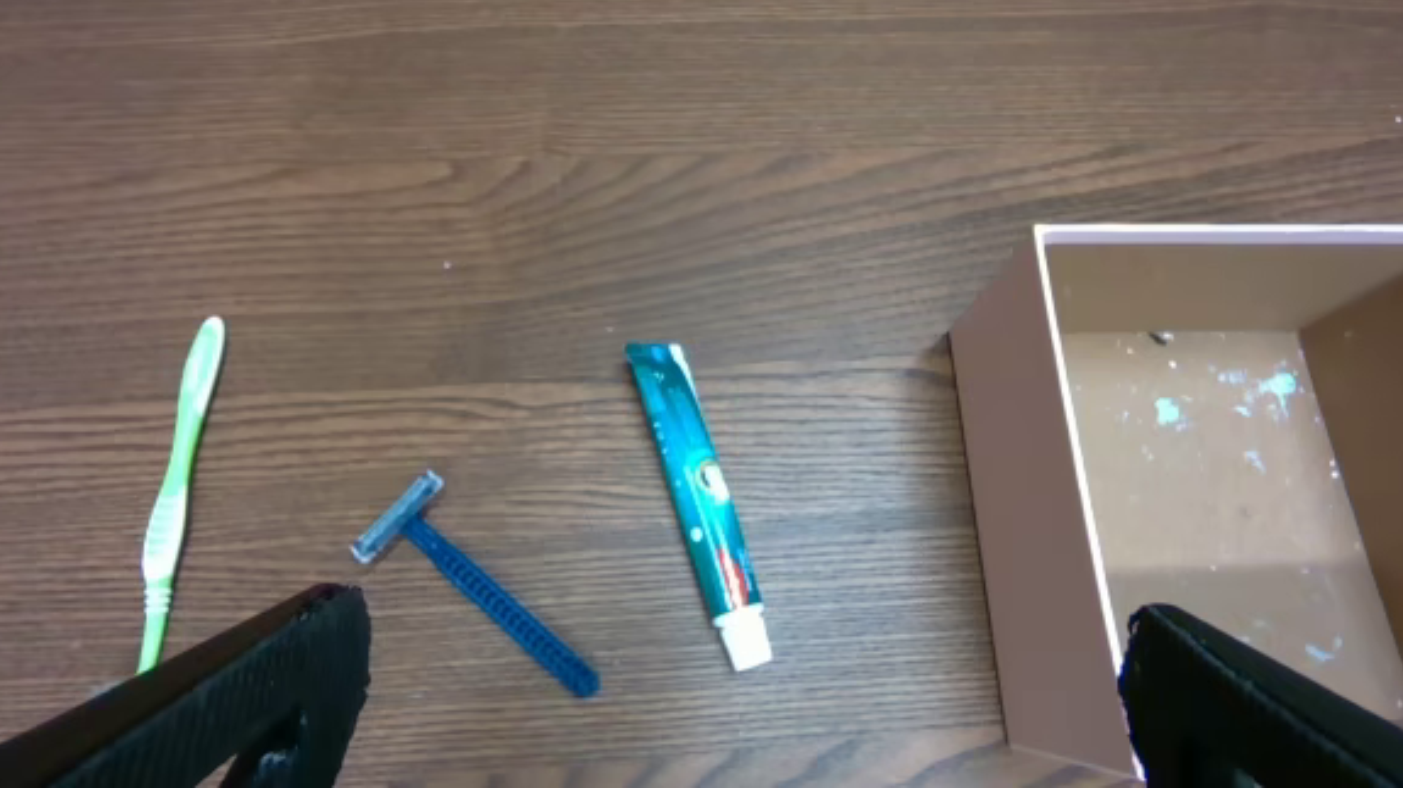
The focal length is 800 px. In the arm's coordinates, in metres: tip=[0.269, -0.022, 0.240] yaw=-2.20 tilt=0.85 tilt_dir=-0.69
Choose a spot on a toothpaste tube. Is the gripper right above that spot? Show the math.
Toothpaste tube: at (703, 508)
Where the gripper would land: (690, 664)
Offset right in the image ≈ 0.003 m
Offset up in the image ≈ 0.060 m
Image right, in the arm's axes = (cos(yaw), sin(yaw)) = (cos(-2.20), sin(-2.20)) = (-0.589, -0.808)
Image up, in the arm's axes = (-sin(yaw), cos(yaw)) = (0.808, -0.589)
Move = offset right × image right + offset up × image up = 0.003 × (-0.589, -0.808) + 0.060 × (0.808, -0.589) = (0.047, -0.038) m
Target = tip + move = (0.269, -0.022) + (0.047, -0.038) = (0.316, -0.060) m
Length of the move = √(0.047² + (-0.038)²) = 0.060 m
Lined up (within 0.02 m)? 0.060 ≥ 0.02, so no
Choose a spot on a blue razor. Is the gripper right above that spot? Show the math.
Blue razor: at (401, 520)
Where the gripper would land: (690, 664)
Offset right in the image ≈ -0.122 m
Offset up in the image ≈ 0.054 m
Image right, in the arm's axes = (cos(yaw), sin(yaw)) = (cos(-2.20), sin(-2.20)) = (-0.589, -0.808)
Image up, in the arm's axes = (-sin(yaw), cos(yaw)) = (0.808, -0.589)
Move = offset right × image right + offset up × image up = -0.122 × (-0.589, -0.808) + 0.054 × (0.808, -0.589) = (0.115, 0.067) m
Target = tip + move = (0.269, -0.022) + (0.115, 0.067) = (0.384, 0.045) m
Length of the move = √(0.115² + 0.067²) = 0.133 m
Lined up (within 0.02 m)? 0.133 ≥ 0.02, so no
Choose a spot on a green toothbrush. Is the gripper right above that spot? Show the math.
Green toothbrush: at (167, 520)
Where the gripper would land: (690, 664)
Offset right in the image ≈ -0.220 m
Offset up in the image ≈ 0.053 m
Image right, in the arm's axes = (cos(yaw), sin(yaw)) = (cos(-2.20), sin(-2.20)) = (-0.589, -0.808)
Image up, in the arm's axes = (-sin(yaw), cos(yaw)) = (0.808, -0.589)
Move = offset right × image right + offset up × image up = -0.220 × (-0.589, -0.808) + 0.053 × (0.808, -0.589) = (0.172, 0.147) m
Target = tip + move = (0.269, -0.022) + (0.172, 0.147) = (0.441, 0.125) m
Length of the move = √(0.172² + 0.147²) = 0.226 m
Lined up (within 0.02 m)? 0.226 ≥ 0.02, so no
